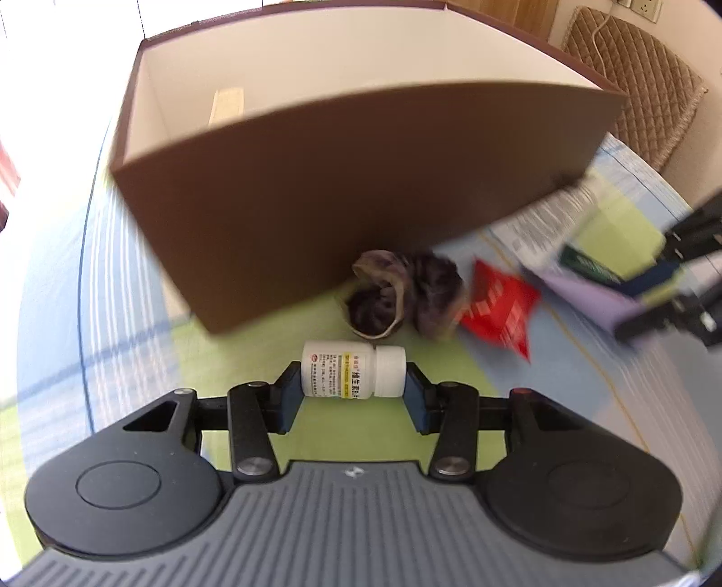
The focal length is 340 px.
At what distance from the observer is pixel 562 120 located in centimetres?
16.3

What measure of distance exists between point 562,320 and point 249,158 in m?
0.203

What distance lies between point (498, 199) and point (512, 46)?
7.97 inches

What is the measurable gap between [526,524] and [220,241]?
5.06 inches

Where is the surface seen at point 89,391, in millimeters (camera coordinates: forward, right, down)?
(151, -161, 63)

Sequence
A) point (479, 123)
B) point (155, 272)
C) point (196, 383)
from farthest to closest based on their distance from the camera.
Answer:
point (155, 272) → point (196, 383) → point (479, 123)

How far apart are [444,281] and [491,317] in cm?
3.3

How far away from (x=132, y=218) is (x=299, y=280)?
92 mm

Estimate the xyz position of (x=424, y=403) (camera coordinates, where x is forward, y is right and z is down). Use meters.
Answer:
(0.101, 0.022, 0.037)

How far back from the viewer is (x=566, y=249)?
0.220 metres

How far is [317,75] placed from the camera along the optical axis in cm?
31.0

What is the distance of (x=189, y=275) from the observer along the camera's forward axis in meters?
0.128

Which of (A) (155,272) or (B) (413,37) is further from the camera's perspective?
(B) (413,37)

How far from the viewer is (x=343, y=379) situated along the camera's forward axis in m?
0.140

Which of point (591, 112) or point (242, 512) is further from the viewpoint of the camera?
point (591, 112)

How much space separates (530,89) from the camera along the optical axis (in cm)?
13.0

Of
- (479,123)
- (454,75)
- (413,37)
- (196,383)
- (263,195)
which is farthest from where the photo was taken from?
(454,75)

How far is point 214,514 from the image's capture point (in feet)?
0.145

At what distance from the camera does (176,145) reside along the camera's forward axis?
0.083 metres

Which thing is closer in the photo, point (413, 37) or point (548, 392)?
point (548, 392)

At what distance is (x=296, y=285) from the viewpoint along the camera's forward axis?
172 millimetres

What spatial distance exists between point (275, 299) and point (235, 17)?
26.5 centimetres

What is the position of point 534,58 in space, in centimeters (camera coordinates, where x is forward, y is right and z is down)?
(23.5, 17.5, -22.3)
